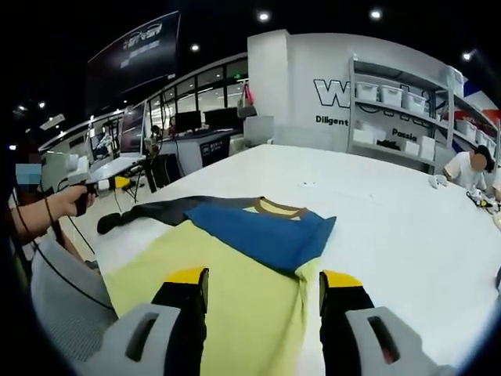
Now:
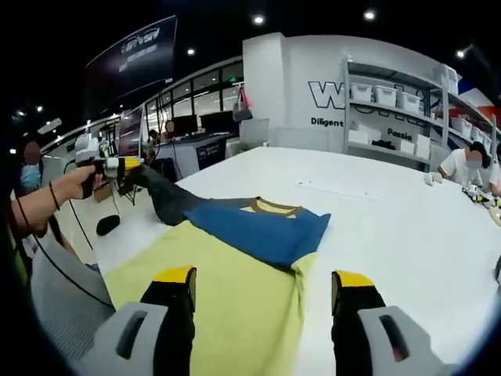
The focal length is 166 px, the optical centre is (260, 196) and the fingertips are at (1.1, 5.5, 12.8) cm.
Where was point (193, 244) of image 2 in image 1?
[195, 246]
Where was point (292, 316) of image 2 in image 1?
[295, 321]
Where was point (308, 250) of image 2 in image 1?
[313, 255]
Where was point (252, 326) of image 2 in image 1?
[254, 331]
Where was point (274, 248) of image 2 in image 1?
[277, 252]
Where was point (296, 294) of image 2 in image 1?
[299, 300]
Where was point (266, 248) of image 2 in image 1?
[269, 251]
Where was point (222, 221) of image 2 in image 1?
[225, 222]
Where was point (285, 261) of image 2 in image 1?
[289, 266]
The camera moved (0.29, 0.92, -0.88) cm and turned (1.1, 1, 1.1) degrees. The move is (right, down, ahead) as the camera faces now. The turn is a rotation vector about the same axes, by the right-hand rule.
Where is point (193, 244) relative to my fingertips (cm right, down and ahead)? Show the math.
Match in image 1: (195, 246)
Lens distortion: small
Without the rotation = (195, 246) rotated by (-1.1, -1, -1.1) degrees = (192, 251)
Parallax in y = 251 - 244 = 7 px, too small to triangulate
Depth by eye ≈ 30.5 cm
Right of the camera ≈ -13.4 cm
Down from the camera ≈ 9.8 cm
Offset = (right, down, depth) - fingertips = (-13.4, 9.8, 30.5) - (1.1, 5.5, 12.8) = (-14.5, 4.3, 17.7) cm
Between the fingers? no
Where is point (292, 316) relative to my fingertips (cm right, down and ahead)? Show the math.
Match in image 1: (295, 321)
Lens distortion: too large to triangulate
Depth by eye ≈ 16.8 cm
Right of the camera ≈ 4.1 cm
Down from the camera ≈ 15.3 cm
Offset = (right, down, depth) - fingertips = (4.1, 15.3, 16.8) - (1.1, 5.5, 12.8) = (3.0, 9.8, 4.0) cm
Between the fingers? no
